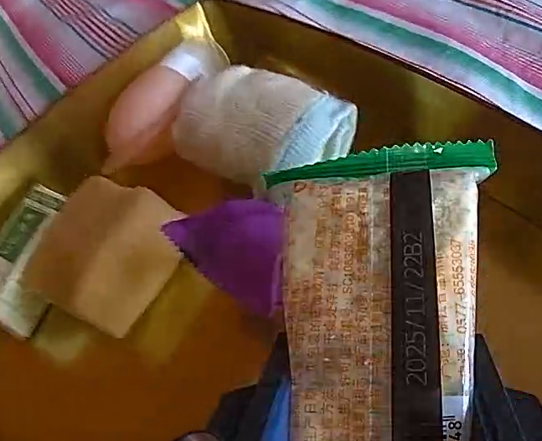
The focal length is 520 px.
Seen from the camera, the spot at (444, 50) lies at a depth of 10.6 inches.
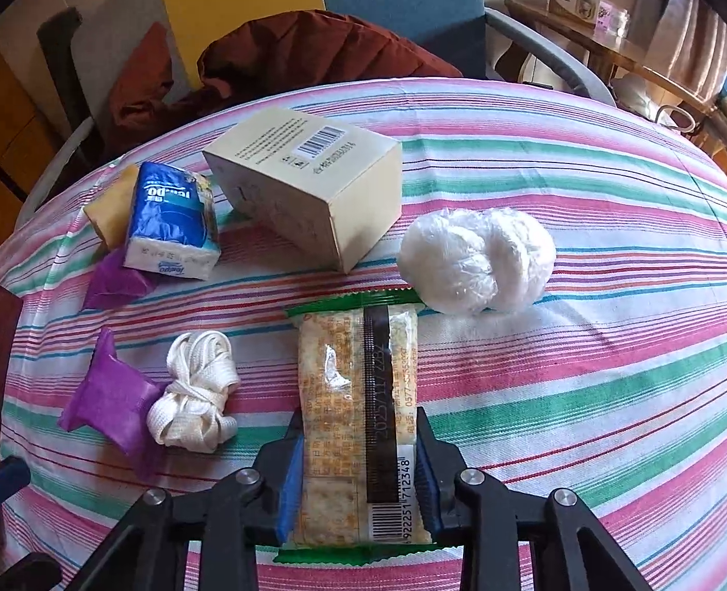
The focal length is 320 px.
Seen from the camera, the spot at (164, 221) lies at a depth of 5.3 inches.
